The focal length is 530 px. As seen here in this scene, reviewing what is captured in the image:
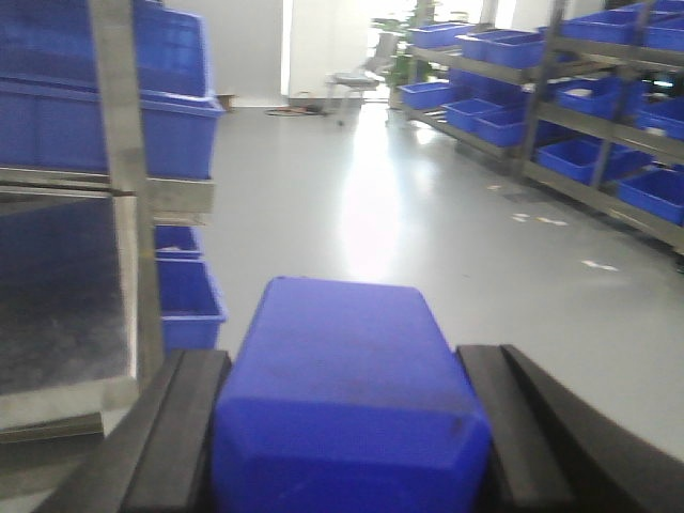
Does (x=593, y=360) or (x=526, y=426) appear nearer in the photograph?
(x=526, y=426)

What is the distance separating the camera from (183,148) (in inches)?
39.20

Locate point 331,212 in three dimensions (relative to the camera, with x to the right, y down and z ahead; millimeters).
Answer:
(-67, -183, 3454)

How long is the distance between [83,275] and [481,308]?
2100mm

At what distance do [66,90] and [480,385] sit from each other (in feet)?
3.206

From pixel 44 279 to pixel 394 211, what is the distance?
2954mm

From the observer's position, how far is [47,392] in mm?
503

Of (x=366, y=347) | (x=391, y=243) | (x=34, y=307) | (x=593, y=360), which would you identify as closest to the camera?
(x=366, y=347)

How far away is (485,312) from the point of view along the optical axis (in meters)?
2.467

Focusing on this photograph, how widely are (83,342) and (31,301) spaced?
4.22 inches

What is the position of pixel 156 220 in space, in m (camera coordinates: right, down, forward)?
(-0.362, -0.038, 1.030)

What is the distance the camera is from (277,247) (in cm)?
293.2

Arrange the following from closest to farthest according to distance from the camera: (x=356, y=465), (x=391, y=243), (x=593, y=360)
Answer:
1. (x=356, y=465)
2. (x=593, y=360)
3. (x=391, y=243)

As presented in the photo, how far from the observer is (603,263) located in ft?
9.635

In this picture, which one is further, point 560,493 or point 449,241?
point 449,241

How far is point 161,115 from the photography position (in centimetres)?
95.7

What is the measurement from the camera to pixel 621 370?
2.152 meters

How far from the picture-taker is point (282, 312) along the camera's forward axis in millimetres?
104

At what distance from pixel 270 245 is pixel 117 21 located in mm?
2193

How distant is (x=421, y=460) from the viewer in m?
0.072

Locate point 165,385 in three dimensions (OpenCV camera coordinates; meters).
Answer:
(-0.031, 0.026, 0.094)

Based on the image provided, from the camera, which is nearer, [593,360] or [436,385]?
[436,385]
